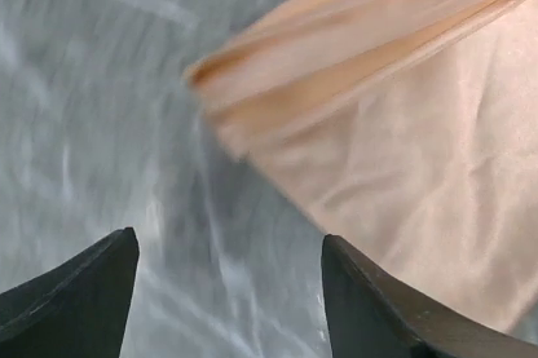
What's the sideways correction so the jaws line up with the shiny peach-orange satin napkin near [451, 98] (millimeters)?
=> Right by 112 mm
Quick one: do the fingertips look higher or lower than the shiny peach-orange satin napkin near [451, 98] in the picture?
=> Lower
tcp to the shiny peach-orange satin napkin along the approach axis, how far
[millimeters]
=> About 125 mm
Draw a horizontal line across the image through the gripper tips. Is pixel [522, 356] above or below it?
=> Below
